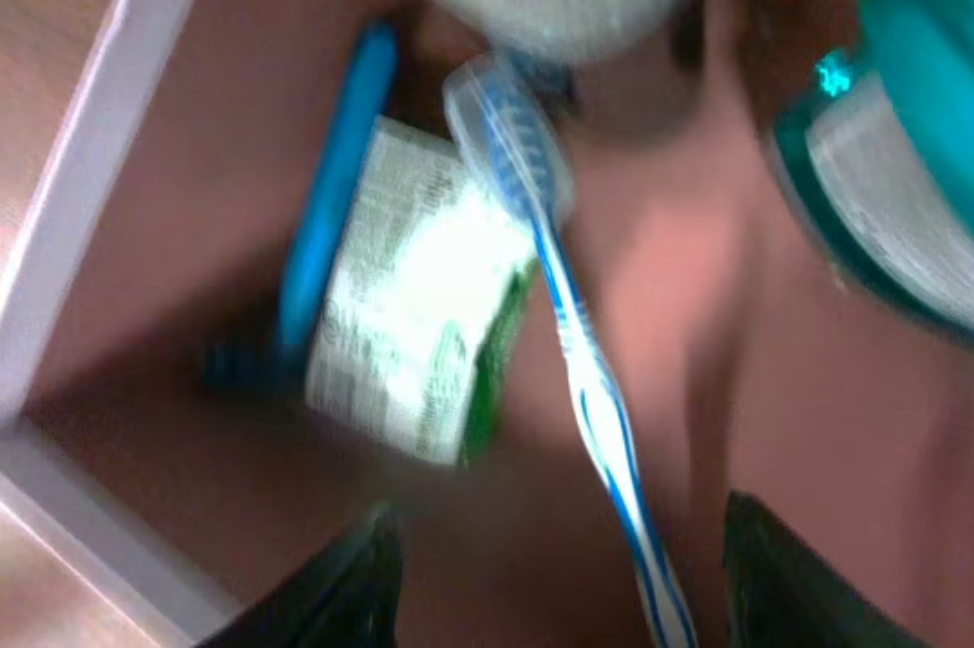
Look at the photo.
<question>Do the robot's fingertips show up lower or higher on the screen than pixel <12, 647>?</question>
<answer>Higher</answer>
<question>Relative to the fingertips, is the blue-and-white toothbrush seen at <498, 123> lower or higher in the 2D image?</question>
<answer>Higher</answer>
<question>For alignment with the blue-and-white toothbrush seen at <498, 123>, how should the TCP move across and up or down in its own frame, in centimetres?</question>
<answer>Left 1.0 centimetres / up 5.6 centimetres</answer>
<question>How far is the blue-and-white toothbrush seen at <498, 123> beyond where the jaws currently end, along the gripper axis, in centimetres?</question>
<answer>7.2 centimetres</answer>
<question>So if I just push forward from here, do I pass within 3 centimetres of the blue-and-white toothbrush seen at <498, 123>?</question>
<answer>No</answer>
